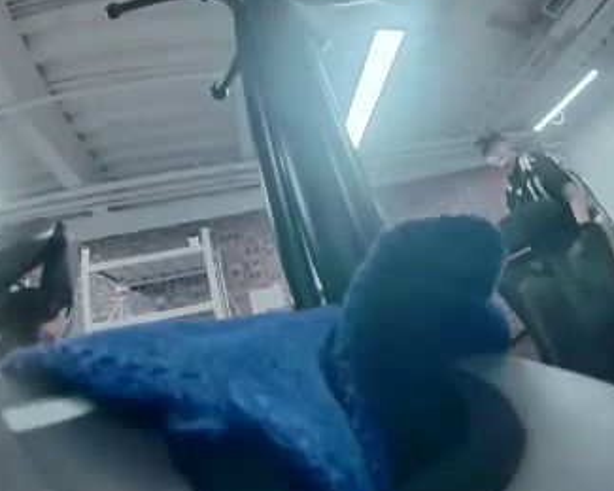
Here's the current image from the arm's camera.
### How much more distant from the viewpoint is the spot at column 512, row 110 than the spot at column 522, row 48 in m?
Roughly 0.74 meters

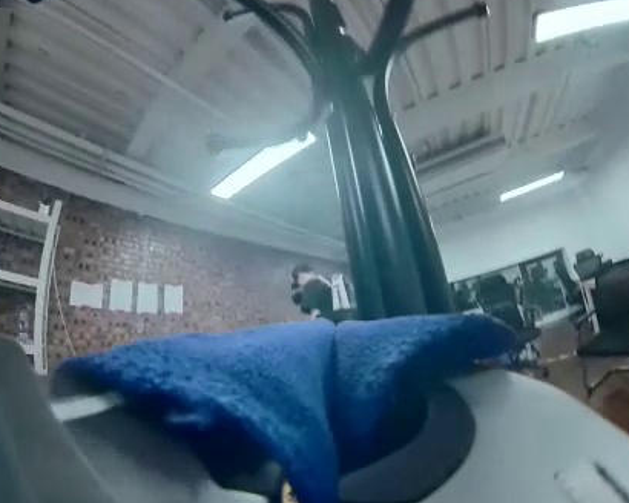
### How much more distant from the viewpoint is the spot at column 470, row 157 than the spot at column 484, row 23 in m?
Roughly 1.37 meters

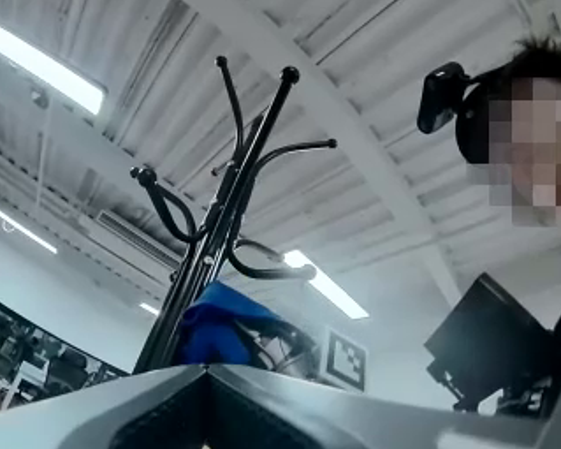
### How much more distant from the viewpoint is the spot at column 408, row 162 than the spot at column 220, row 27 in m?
Roughly 0.79 meters

